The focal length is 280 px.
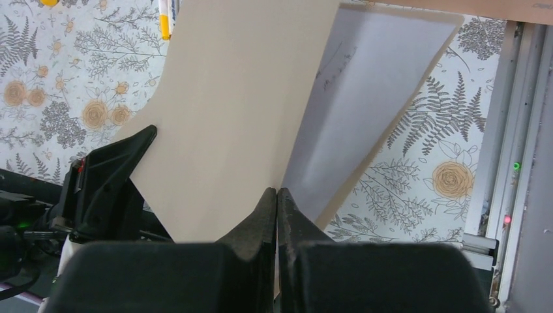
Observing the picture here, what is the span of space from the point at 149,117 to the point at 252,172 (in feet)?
0.625

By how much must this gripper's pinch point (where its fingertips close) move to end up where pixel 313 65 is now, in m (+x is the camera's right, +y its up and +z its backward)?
(0.019, 0.069, -0.002)

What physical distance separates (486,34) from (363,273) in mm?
385

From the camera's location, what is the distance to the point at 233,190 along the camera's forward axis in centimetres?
18.6

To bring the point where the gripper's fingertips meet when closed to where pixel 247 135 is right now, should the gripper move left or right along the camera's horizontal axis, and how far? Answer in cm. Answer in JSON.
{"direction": "left", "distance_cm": 2.0}

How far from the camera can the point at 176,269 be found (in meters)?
0.032

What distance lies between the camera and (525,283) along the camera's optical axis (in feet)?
0.996

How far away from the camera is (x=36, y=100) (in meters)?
0.414

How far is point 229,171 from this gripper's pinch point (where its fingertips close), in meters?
0.055

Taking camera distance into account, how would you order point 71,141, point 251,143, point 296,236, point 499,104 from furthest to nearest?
point 71,141
point 499,104
point 251,143
point 296,236

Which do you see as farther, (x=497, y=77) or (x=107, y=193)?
(x=497, y=77)

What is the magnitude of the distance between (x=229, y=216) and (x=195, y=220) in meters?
0.041

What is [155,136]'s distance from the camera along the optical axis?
0.967ft

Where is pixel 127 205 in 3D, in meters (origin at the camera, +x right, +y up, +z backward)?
(-0.160, -0.048, -0.295)

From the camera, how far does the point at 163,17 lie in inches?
14.66

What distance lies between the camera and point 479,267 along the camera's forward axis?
30.9 cm

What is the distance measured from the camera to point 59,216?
266 mm

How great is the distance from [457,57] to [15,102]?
23.87 inches

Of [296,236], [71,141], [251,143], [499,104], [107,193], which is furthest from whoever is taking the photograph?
[71,141]

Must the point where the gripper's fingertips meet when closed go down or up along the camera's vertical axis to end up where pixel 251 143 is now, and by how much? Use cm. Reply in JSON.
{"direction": "up", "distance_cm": 2.9}

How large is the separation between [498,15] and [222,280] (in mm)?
401

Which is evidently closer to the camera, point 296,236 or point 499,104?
point 296,236

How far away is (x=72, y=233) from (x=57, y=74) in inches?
11.01

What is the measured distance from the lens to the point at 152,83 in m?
0.380

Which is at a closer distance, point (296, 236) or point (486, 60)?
point (296, 236)

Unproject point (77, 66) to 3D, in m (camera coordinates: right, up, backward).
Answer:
(-0.293, 0.136, -0.405)

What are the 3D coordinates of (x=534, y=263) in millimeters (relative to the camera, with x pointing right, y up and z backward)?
(273, -111, -299)
